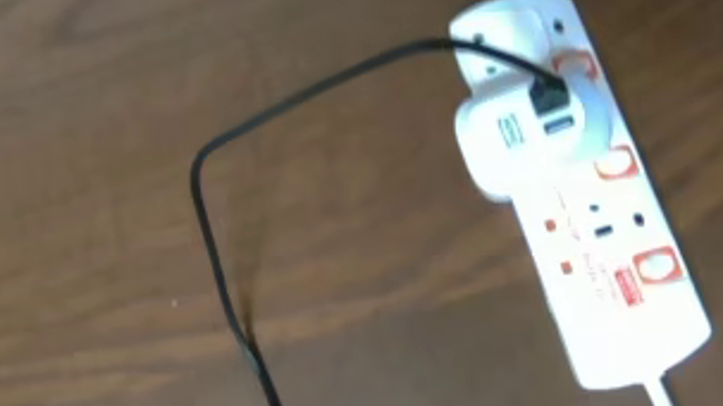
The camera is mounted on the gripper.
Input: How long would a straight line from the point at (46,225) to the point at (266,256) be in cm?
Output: 15.1 cm
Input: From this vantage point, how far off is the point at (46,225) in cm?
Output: 48.0 cm
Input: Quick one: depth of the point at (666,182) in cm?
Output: 41.0 cm
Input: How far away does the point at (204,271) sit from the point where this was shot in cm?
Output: 45.1 cm
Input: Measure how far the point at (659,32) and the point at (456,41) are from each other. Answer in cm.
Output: 10.9 cm
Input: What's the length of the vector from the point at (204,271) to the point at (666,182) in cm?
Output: 25.7 cm
